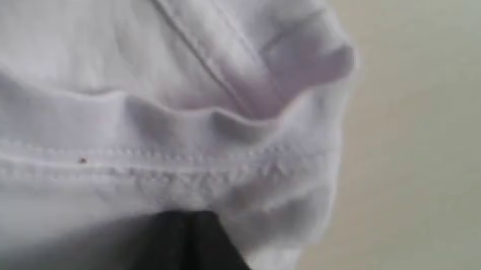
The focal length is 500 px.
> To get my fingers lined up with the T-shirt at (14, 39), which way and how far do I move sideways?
Left 32 millimetres.
